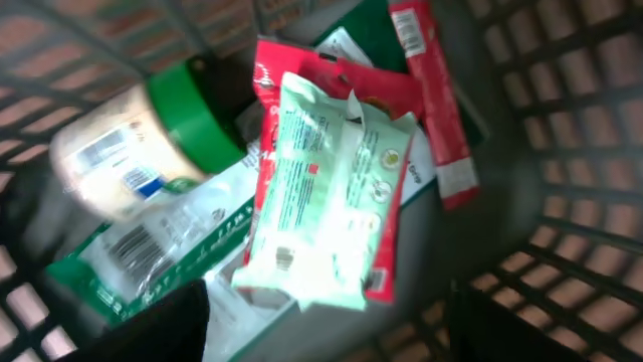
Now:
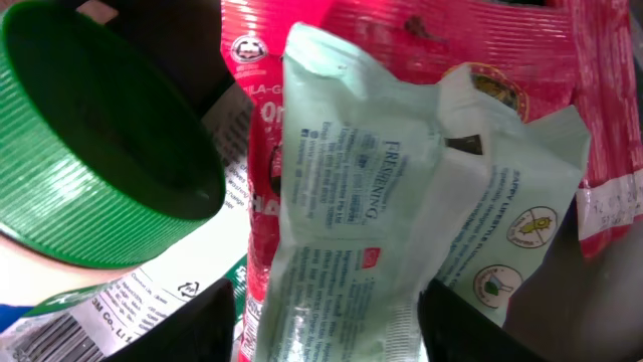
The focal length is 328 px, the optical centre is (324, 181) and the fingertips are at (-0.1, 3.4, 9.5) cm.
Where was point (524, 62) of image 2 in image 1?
[393, 97]
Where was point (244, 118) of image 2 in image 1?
[258, 119]
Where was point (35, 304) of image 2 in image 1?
[168, 181]
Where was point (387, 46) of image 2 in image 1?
[329, 86]
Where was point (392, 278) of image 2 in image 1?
[323, 177]
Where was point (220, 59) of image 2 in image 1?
[252, 88]
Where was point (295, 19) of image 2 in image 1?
[287, 72]
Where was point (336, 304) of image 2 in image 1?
[296, 186]
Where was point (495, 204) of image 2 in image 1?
[369, 146]
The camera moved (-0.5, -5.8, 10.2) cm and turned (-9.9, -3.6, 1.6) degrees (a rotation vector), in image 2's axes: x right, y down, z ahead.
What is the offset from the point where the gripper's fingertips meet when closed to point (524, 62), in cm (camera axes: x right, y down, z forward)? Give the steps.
Same point in image 1: (393, 97)
Lens distortion: small
Corrected for the turn = (393, 97) rotated by (9.9, 3.6, -1.6) degrees = (417, 29)
Shift in x = 417 - 524 = -107 px
Pixels from centre = 417 - 324 = 93 px
Depth = (focal length * move right - pixels from centre * move ahead) / shift = (328 * (-0.5) - 93 * 10.2) / (-107) = (-164 - 948.6) / (-107) = -1112.6 / (-107) = 10.4 cm
Right of the camera = (x - centre x) * depth / focal length = (524 - 324) * 10.4 / 328 = 6.3 cm
Down from the camera = (y - centre y) * depth / focal length = (62 - 181) * 10.4 / 328 = -3.8 cm
Offset = (right, down, depth) - fingertips = (6.3, -3.8, 10.4) - (-0.1, 3.4, 9.5) = (6.4, -7.2, 0.9) cm
Between the fingers? no
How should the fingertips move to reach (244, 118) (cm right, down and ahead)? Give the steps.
Same point in image 1: (258, 119)
Lens distortion: small
Corrected for the turn = (258, 119) rotated by (9.9, 3.6, -1.6) degrees = (274, 60)
Shift in y = 60 - 118 = -58 px
Pixels from centre = 60 - 181 = -121 px
Depth = (focal length * move down - pixels from centre * move ahead) / shift = (328 * (-5.8) - (-121) * 10.2) / (-58) = (-1902.4 - (-1234.2)) / (-58) = -668.2 / (-58) = 11.5 cm
Right of the camera = (x - centre x) * depth / focal length = (244 - 324) * 11.5 / 328 = -2.8 cm
Down from the camera = (y - centre y) * depth / focal length = (118 - 181) * 11.5 / 328 = -2.2 cm
Offset = (right, down, depth) - fingertips = (-2.8, -2.2, 11.5) - (-0.1, 3.4, 9.5) = (-2.7, -5.6, 2.0) cm
Between the fingers? no
